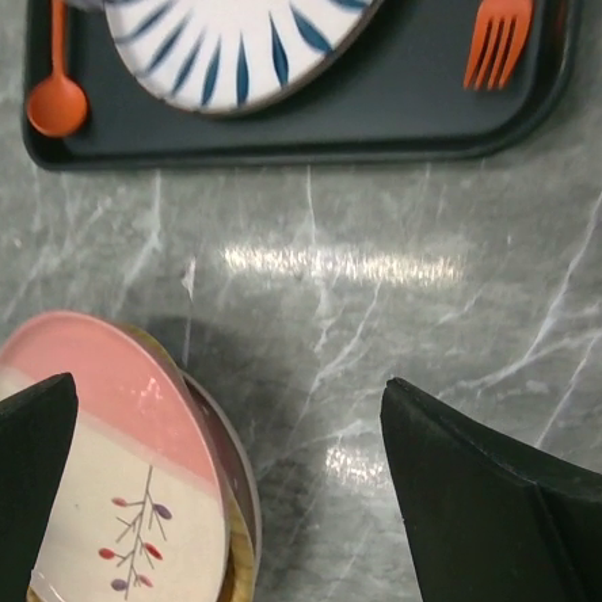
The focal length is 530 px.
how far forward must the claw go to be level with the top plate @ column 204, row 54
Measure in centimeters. Approximately 24.1 cm.
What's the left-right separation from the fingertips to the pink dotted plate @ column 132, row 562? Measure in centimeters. Left 5.9 cm.
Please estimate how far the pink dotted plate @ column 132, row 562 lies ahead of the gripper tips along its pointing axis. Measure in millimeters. Approximately 8 mm.
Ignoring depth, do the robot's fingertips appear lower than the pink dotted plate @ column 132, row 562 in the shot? No.
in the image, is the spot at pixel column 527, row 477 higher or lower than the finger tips Lower.
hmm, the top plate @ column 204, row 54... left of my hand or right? Left.
